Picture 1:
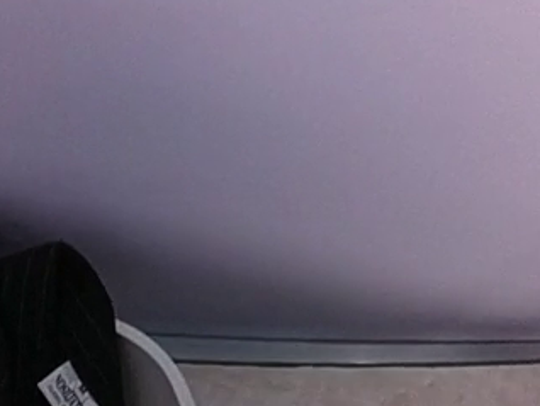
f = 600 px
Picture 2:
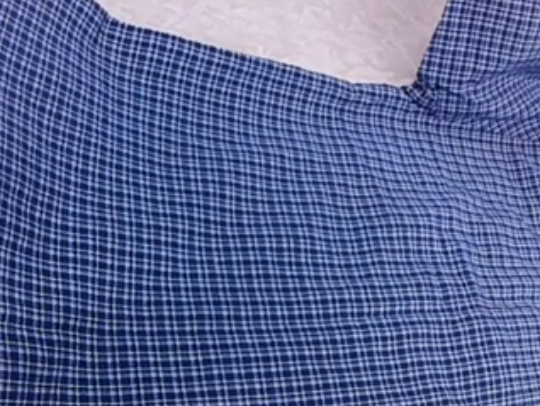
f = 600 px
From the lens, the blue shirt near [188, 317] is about 258 millimeters away.
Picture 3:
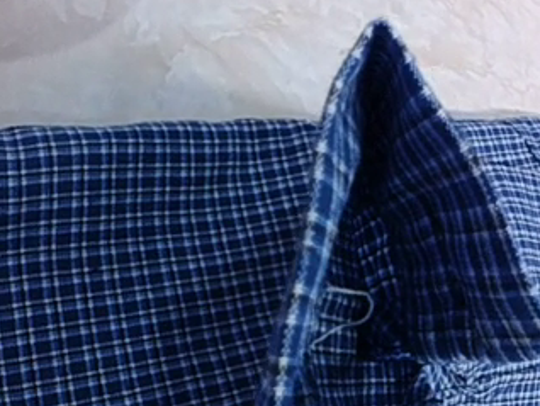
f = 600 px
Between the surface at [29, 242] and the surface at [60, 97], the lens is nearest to the surface at [29, 242].
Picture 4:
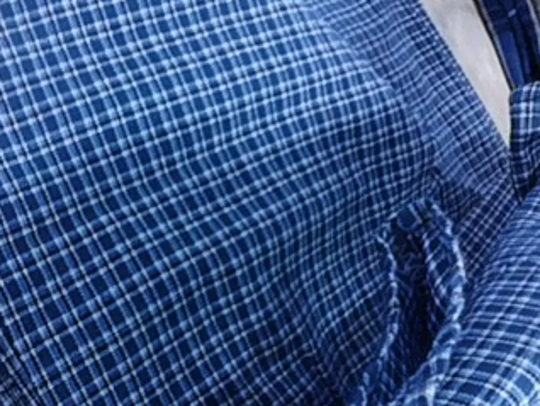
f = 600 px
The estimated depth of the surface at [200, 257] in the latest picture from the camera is 172 millimeters.
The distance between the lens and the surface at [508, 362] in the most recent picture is 127 millimeters.
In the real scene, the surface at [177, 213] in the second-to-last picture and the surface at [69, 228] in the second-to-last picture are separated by 36 millimeters, point to point.
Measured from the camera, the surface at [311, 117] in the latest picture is 207 millimeters away.
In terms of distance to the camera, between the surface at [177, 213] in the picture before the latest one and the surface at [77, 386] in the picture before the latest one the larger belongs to the surface at [177, 213] in the picture before the latest one.
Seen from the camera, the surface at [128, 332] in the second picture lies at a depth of 244 millimeters.
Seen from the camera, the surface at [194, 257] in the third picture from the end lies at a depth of 276 millimeters.
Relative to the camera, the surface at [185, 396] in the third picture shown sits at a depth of 162 millimeters.
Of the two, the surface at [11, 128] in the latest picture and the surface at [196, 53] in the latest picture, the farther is the surface at [196, 53] in the latest picture.
